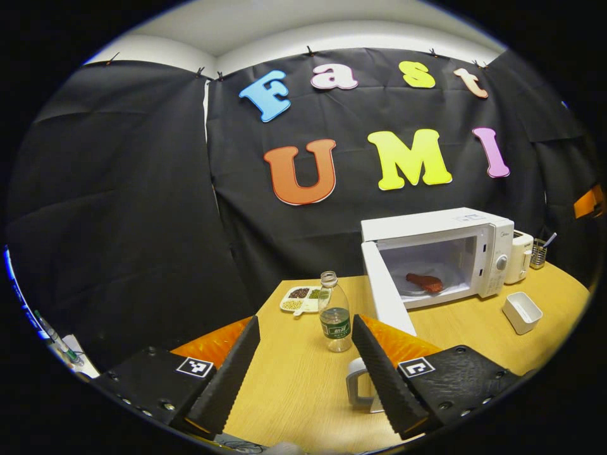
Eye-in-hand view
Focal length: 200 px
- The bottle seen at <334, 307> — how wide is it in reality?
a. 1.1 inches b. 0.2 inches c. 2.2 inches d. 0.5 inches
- c
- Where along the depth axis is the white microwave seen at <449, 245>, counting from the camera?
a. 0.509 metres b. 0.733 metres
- a
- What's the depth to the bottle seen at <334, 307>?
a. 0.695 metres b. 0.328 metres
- b
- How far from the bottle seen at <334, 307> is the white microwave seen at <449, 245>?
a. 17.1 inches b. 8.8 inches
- a
